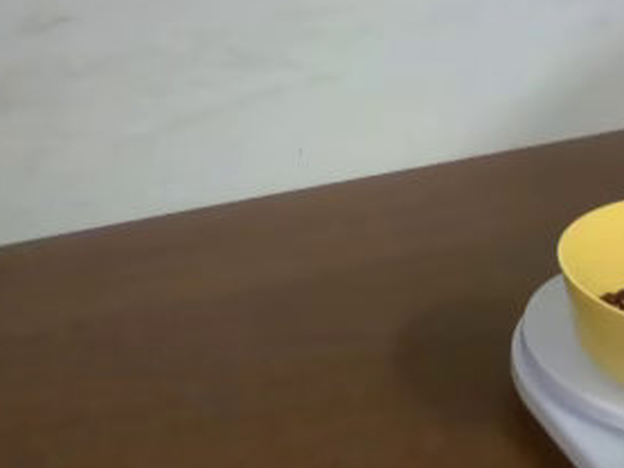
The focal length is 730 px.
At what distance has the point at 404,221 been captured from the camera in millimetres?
566

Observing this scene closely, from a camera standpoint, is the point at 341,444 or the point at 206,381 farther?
the point at 206,381

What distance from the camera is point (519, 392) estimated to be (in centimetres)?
35.9

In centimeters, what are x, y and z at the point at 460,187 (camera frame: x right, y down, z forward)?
(11.9, -3.6, 61.3)

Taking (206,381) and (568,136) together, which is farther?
(568,136)

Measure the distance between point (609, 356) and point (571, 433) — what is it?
0.039 meters

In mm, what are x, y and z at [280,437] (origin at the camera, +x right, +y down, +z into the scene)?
(-16, 102, 359)

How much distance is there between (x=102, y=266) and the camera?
545mm

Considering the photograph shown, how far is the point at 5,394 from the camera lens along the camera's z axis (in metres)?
0.408

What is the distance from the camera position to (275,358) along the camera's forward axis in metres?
0.419

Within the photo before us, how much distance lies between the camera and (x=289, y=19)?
579mm

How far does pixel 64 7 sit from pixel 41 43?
3.2cm

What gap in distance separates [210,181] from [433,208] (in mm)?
185

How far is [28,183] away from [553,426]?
0.438 metres

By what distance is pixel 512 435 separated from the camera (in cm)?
34.9

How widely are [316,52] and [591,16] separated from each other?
234 millimetres

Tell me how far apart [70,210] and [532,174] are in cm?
38.2

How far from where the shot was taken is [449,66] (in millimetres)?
628

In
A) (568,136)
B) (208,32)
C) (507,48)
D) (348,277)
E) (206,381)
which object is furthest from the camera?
(568,136)

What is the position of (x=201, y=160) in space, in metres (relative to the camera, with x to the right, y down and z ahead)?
(-0.093, -0.060, 0.609)

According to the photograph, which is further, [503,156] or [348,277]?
[503,156]

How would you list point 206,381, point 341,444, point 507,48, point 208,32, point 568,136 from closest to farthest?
point 341,444 → point 206,381 → point 208,32 → point 507,48 → point 568,136

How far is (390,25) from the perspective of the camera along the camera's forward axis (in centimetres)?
60.2
